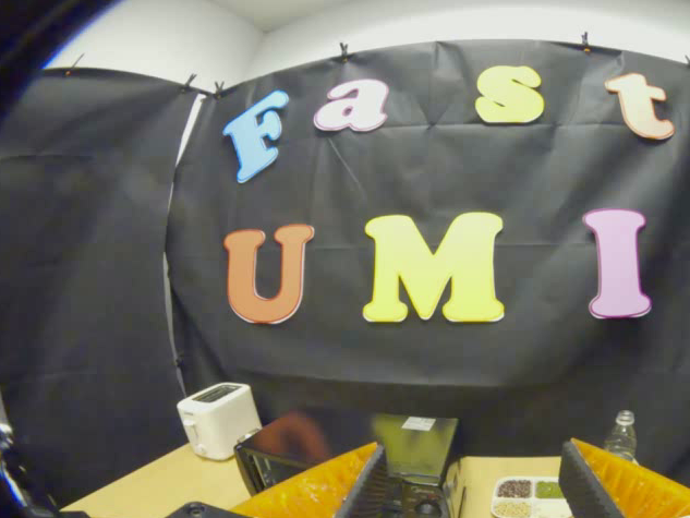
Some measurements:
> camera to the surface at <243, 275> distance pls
0.969 m
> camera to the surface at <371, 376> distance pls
0.816 m
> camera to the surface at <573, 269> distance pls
0.658 m
